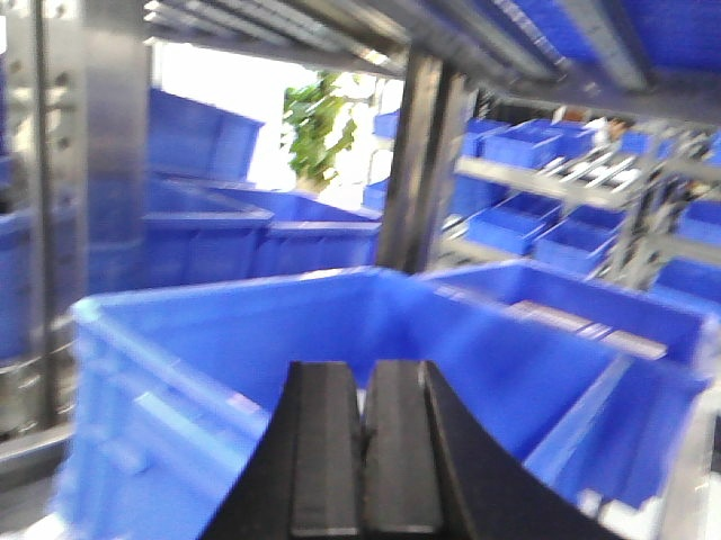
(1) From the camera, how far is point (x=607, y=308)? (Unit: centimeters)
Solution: 102.7
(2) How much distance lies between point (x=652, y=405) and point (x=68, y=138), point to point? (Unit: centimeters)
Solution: 62.0
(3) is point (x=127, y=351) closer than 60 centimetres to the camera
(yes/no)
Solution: Yes
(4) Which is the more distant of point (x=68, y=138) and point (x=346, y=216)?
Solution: point (x=346, y=216)
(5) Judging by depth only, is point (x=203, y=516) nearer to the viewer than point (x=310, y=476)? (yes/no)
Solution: No
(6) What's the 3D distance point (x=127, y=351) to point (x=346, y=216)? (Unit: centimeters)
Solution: 95.5
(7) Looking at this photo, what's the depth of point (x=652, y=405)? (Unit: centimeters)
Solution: 59.6
